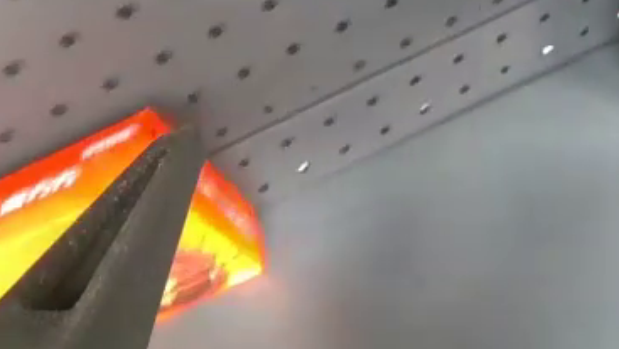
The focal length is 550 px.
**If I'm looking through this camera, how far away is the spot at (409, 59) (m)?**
about 0.276 meters

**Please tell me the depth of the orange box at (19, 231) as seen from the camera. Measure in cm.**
about 23.6 centimeters

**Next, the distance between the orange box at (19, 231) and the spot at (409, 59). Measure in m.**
about 0.189 meters

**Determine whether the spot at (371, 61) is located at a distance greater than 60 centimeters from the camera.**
nope

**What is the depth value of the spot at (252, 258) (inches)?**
about 11.4 inches

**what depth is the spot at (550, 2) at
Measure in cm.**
about 27.3 centimeters

